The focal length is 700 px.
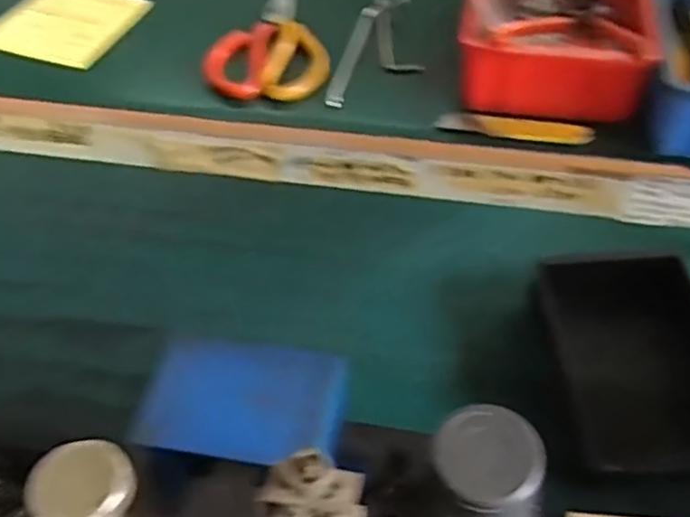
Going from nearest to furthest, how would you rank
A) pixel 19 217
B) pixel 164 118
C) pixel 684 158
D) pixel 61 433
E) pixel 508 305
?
pixel 684 158
pixel 164 118
pixel 61 433
pixel 508 305
pixel 19 217

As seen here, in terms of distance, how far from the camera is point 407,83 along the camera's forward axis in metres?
0.55

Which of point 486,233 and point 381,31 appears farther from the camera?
point 486,233

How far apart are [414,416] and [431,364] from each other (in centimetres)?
6.9

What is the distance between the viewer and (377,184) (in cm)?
53.2

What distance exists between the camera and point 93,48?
0.60m

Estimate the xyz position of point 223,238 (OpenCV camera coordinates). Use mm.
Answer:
(-175, -29, 1018)

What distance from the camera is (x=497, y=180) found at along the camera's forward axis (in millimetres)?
508

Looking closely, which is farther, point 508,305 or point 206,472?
point 508,305

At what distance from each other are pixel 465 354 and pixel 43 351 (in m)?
0.57

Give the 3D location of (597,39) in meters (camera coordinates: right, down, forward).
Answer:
(0.189, -0.164, 0.513)

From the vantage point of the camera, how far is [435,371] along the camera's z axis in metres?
0.89

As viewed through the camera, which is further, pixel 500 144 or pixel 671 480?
pixel 671 480

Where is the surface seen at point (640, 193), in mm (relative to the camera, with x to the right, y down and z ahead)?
(216, -47, 498)

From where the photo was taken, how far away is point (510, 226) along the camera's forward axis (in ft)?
2.80

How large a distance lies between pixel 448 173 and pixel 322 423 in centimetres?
20.4

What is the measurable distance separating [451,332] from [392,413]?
129 mm

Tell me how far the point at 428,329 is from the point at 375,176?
1.336 feet

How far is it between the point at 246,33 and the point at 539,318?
0.51m

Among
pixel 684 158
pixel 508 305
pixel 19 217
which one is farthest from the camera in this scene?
pixel 19 217

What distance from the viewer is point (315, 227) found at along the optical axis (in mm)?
960

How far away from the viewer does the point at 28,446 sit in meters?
0.78

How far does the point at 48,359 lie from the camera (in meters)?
0.97
